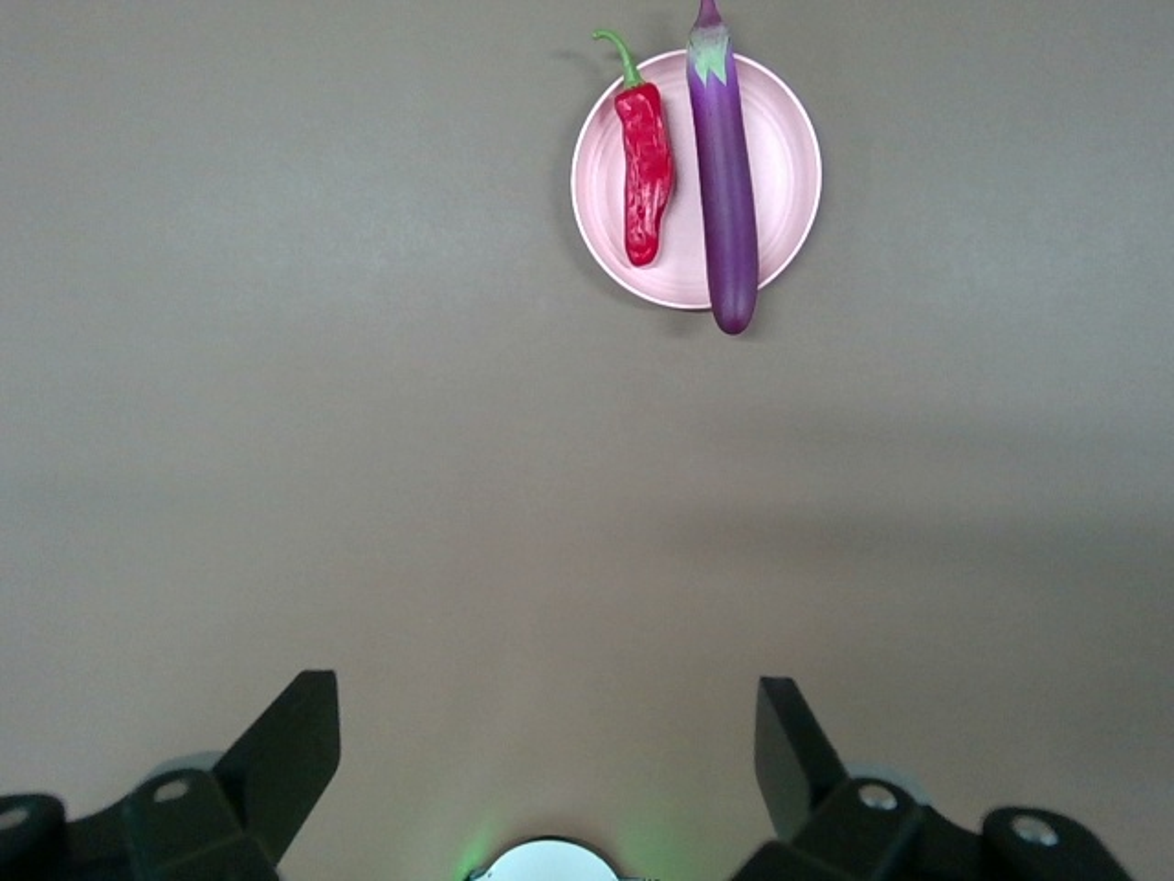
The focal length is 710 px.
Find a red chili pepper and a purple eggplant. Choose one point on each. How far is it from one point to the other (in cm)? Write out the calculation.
Red chili pepper: at (637, 101), depth ≈ 54.0 cm
Purple eggplant: at (727, 191), depth ≈ 53.2 cm
Offset across the image ≈ 9.8 cm
Depth offset = 54.0 − 53.2 = 0.8 cm
Straight-line distance = √(offset across the image² + depth offset²) = √(9.8² + 0.8²) = 9.8 cm
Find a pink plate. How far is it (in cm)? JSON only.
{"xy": [780, 136], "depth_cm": 57.0}
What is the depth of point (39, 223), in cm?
61.3
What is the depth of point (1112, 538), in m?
0.630
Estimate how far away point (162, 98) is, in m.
0.590
